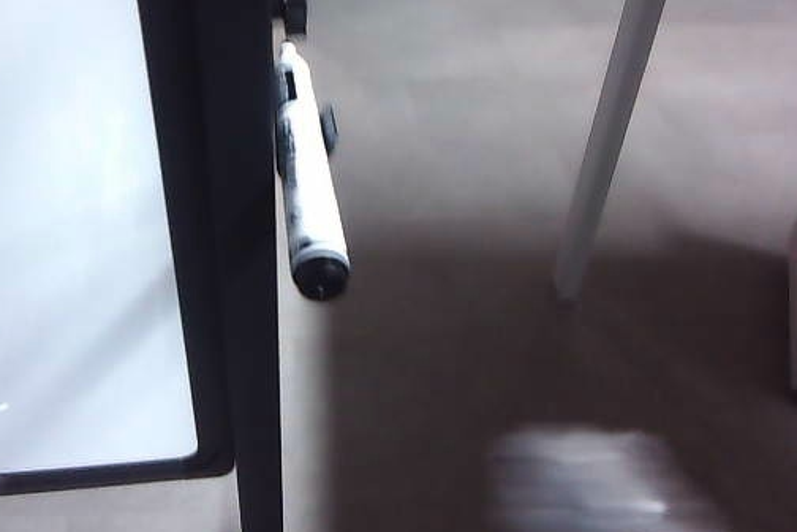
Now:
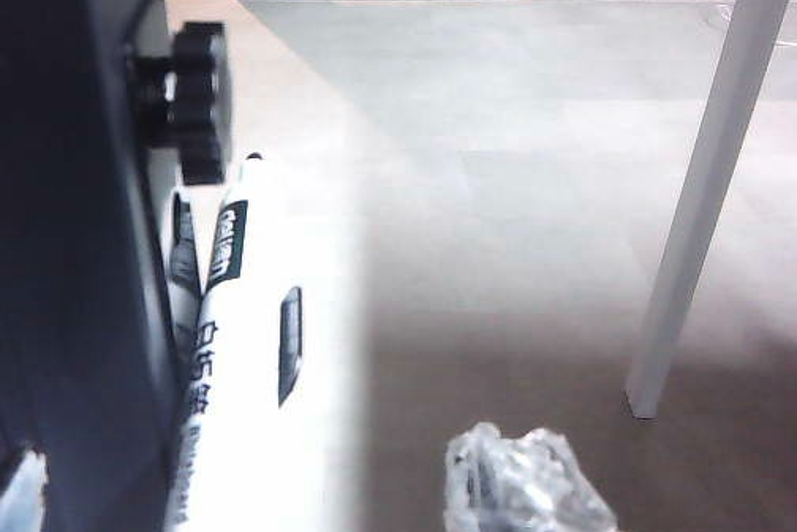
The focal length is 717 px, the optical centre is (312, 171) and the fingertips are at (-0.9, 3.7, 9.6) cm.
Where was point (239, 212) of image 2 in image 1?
[290, 77]
